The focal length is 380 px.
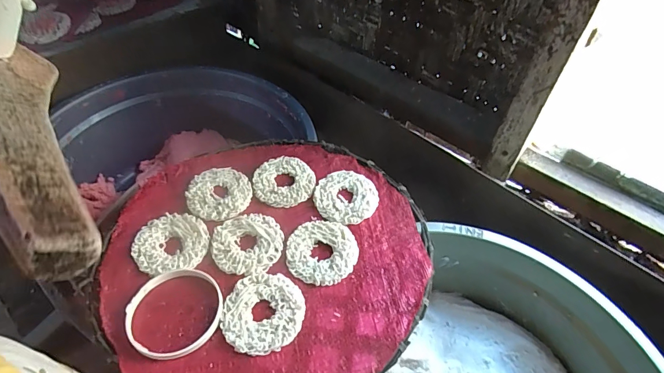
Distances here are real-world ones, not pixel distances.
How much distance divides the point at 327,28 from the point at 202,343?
0.714 meters

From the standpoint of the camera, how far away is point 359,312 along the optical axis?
381 millimetres

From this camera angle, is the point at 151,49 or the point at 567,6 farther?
the point at 151,49

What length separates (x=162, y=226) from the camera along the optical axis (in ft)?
1.438

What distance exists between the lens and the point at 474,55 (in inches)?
25.35

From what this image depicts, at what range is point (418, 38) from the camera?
2.312 feet

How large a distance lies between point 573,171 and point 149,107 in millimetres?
710

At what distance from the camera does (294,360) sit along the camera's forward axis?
0.348m

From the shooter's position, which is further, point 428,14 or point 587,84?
point 428,14

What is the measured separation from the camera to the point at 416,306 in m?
0.380

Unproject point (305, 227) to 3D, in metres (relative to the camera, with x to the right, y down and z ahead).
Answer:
(-0.031, 0.048, 0.447)

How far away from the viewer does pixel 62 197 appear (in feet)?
0.411

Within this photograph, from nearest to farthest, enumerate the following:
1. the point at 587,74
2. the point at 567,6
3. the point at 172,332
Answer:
the point at 172,332 < the point at 567,6 < the point at 587,74

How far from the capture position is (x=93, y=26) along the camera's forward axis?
63.0 centimetres

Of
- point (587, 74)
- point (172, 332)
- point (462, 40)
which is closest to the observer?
point (172, 332)

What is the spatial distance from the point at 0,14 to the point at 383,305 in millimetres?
354

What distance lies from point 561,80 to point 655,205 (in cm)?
21.6

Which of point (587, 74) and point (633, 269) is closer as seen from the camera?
point (633, 269)

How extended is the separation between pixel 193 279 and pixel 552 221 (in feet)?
1.458

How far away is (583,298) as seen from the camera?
0.426m

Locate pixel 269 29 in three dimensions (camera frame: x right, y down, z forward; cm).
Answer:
(-13.2, -33.3, 80.8)

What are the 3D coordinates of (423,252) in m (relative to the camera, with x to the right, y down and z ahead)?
(0.101, 0.073, 0.422)

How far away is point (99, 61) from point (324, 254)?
0.500 meters
